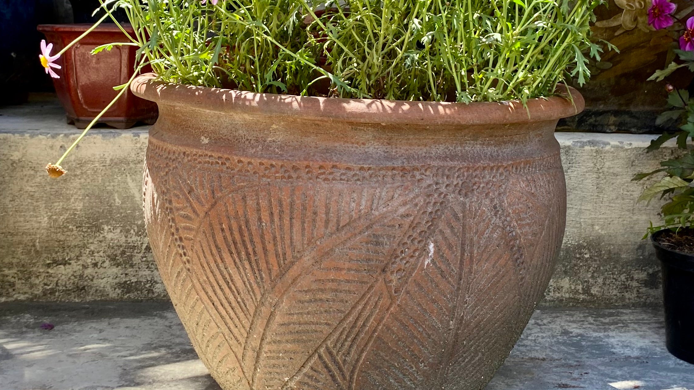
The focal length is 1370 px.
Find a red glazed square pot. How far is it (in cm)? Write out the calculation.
Pixel: (97, 76)
Edges: (62, 25), (129, 127)
Size in the image = √((129 - 62)² + (127 - 25)²) = 122 px
Real size ≈ 15.8 cm
Distance = focal length · real size / size in the image = 1370 · 15.8 / 122 = 177.4 cm
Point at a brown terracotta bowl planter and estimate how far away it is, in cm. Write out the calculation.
Pixel: (354, 248)
Edges: (150, 234), (551, 262)
Size in the image = √((551 - 150)² + (262 - 234)²) = 402 px
Real size ≈ 38.8 cm
Distance = focal length · real size / size in the image = 1370 · 38.8 / 402 = 132.2 cm
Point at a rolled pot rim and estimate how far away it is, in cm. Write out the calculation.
Pixel: (364, 106)
Edges: (131, 88), (578, 113)
Size in the image = √((578 - 131)² + (113 - 88)²) = 448 px
Real size ≈ 42.6 cm
Distance = focal length · real size / size in the image = 1370 · 42.6 / 448 = 130.3 cm
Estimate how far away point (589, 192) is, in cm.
171.2
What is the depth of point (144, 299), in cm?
172.0
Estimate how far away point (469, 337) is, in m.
1.341
